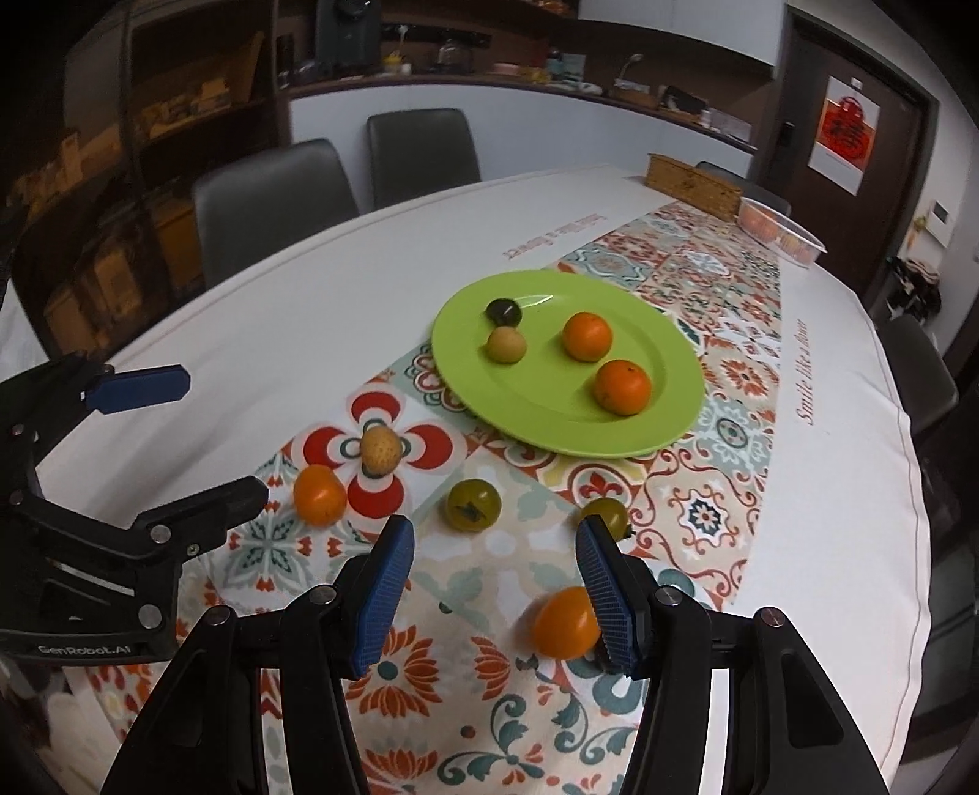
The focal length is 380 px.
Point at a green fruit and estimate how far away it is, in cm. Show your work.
Position in the image: (472, 504)
Edge pixels: (459, 532), (485, 481)
Size in the image = √((485 - 459)² + (532 - 481)²) = 57 px
Physical size ≈ 3.0 cm
Depth = focal length × physical size / size in the image = 380 × 3.0 / 57 = 20.0 cm
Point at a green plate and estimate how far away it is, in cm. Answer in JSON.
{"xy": [532, 421], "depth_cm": 23.2}
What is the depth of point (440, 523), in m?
0.201
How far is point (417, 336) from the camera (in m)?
0.303
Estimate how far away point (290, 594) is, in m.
0.165
